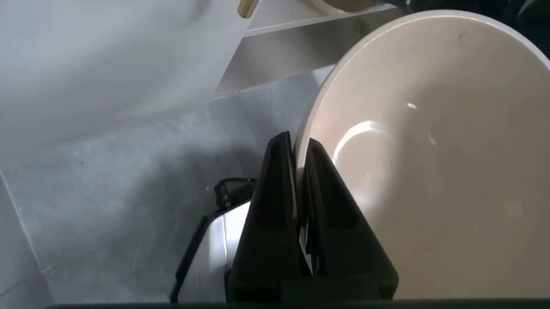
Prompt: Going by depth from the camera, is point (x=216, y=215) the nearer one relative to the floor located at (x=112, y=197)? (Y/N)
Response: Y

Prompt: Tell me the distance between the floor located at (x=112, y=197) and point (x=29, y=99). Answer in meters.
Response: I'd say 0.427 meters.

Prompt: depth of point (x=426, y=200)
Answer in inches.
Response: I'd estimate 6.8 inches.

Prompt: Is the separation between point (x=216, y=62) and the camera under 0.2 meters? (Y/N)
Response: N

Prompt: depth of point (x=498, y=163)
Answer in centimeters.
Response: Around 15.6 centimeters.

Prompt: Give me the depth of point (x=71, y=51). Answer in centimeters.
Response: It's 21.9 centimeters away.

